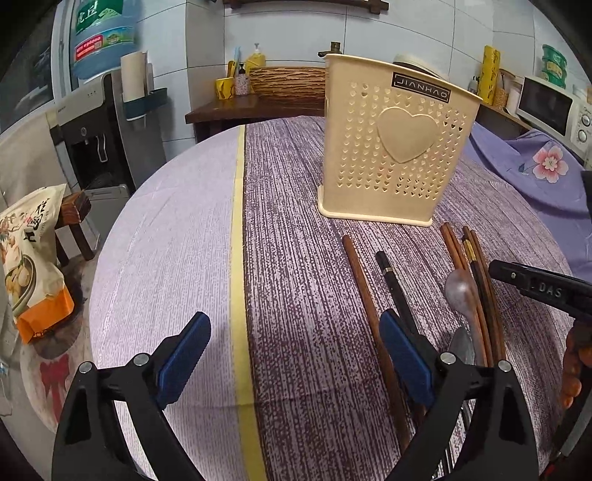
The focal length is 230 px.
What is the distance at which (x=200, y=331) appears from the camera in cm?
10.1

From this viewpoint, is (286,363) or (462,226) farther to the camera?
(462,226)

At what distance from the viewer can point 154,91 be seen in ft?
1.811

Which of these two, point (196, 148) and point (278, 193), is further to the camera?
point (196, 148)

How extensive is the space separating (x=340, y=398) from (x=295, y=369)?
34 millimetres

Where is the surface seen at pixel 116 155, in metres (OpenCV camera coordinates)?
(-0.596, -0.311, 0.529)

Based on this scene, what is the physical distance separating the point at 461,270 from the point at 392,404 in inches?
4.87

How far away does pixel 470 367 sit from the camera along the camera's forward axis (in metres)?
0.057

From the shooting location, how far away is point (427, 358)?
0.225 feet

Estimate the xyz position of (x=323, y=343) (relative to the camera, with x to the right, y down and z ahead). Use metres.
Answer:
(0.018, 0.062, 0.138)

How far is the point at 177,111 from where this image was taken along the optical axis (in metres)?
0.680

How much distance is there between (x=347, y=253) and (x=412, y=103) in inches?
5.49

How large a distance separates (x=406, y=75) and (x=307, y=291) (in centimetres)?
18.4

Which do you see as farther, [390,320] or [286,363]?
[286,363]

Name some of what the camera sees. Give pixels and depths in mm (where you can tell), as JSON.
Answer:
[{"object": "chopsticks", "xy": [361, 280], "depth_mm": 167}, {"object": "cream perforated utensil holder", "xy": [398, 142], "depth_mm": 161}, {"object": "snack bag", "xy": [29, 259]}]

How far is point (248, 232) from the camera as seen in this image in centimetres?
20.8

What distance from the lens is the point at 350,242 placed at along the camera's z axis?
197 millimetres

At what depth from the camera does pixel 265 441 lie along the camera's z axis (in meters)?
0.092
